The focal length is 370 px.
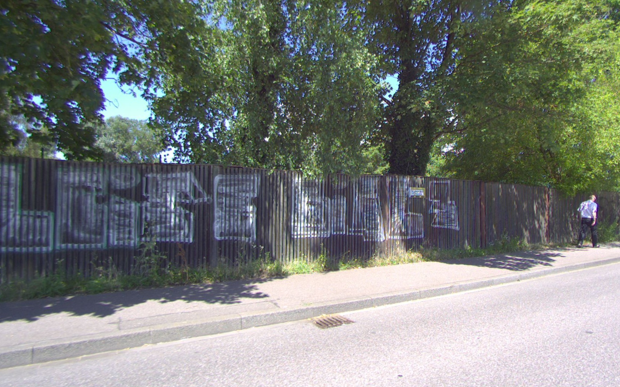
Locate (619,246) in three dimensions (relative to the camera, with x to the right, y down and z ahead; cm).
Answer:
(1031, 168, 1186)

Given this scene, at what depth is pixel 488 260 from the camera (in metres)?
8.81

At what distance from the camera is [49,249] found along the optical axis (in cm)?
608

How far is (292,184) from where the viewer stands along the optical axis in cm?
790

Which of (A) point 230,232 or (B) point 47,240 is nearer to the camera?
(B) point 47,240

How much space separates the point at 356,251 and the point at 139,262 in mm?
4450

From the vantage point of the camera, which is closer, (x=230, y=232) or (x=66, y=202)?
(x=66, y=202)

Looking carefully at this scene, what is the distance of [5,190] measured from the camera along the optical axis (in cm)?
589

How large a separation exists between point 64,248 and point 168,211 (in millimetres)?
1608

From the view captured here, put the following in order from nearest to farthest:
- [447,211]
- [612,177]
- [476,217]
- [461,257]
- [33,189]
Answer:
[33,189]
[461,257]
[447,211]
[476,217]
[612,177]

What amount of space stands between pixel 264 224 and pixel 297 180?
1144 mm

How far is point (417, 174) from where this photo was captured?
9610 mm

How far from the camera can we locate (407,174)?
9.40m

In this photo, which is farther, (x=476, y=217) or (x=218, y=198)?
(x=476, y=217)

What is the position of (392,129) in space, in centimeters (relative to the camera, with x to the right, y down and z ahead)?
(245, -183, 1108)

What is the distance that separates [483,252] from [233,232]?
6795mm

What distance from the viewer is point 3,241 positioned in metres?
5.82

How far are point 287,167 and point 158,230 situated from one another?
278cm

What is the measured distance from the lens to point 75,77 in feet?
15.8

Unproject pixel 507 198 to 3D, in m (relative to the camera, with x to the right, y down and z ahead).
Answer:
(6.46, 0.16, 11.87)

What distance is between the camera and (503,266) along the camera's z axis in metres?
8.08

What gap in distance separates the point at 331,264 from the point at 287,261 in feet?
2.99

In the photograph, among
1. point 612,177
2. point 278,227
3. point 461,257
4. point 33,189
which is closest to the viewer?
point 33,189
